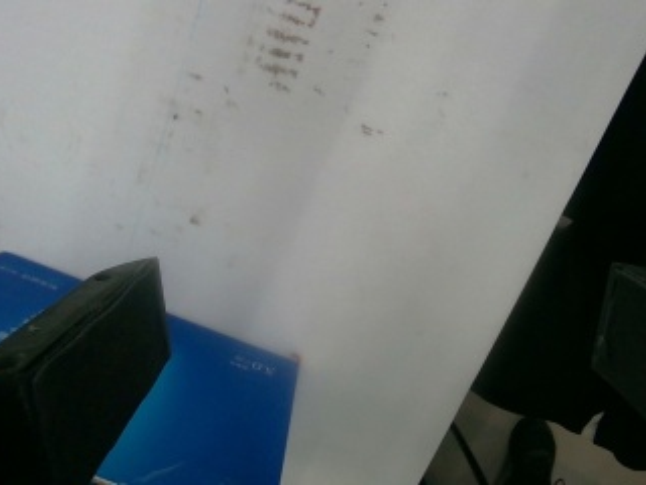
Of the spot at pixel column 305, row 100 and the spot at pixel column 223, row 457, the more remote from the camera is the spot at pixel column 305, row 100.
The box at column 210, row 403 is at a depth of 27 centimetres.
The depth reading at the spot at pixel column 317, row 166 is 32 centimetres.
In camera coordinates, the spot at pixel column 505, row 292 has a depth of 34 centimetres.
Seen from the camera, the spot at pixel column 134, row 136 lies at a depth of 32 centimetres.
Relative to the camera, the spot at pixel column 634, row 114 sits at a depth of 44 centimetres.
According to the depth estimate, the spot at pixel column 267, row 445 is 26 centimetres from the camera.
